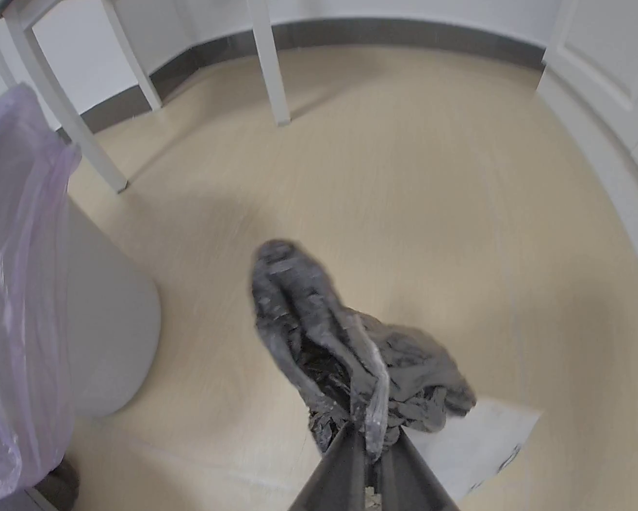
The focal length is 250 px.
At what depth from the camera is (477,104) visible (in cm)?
41.4

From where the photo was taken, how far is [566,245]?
0.22 m

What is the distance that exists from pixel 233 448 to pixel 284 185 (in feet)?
1.01

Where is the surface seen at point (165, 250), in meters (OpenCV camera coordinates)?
(-0.208, -0.011, 0.324)

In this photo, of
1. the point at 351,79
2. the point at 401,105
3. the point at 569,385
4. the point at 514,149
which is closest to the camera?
the point at 569,385

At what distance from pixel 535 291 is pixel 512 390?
0.374 feet

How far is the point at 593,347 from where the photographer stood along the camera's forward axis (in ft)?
0.51

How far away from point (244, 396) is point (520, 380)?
0.26m

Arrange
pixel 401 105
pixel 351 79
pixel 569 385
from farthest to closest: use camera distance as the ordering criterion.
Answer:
pixel 351 79 → pixel 401 105 → pixel 569 385

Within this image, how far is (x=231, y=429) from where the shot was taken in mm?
193

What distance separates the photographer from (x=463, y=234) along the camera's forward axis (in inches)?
10.13

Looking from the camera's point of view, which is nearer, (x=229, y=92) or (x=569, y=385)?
(x=569, y=385)

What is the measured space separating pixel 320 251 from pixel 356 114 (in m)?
0.29

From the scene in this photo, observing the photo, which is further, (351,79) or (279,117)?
(351,79)

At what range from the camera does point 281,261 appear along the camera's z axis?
8.0cm

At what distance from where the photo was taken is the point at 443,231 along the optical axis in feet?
0.86

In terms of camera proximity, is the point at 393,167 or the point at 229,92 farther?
the point at 229,92

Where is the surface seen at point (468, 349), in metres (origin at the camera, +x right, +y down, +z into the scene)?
(0.136, 0.084, 0.191)

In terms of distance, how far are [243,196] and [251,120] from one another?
220mm

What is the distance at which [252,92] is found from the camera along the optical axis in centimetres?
55.2

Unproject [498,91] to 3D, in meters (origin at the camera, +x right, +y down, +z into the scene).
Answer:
(0.397, -0.411, 0.450)

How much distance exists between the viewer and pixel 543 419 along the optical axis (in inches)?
5.44

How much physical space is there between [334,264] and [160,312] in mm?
210
